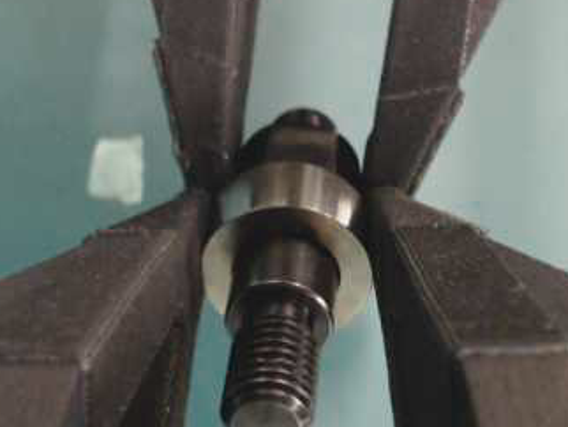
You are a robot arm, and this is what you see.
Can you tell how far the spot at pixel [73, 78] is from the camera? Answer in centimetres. 25.2cm
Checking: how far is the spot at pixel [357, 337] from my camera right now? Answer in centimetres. 23.8cm
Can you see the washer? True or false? True
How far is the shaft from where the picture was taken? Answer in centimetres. 14.3cm
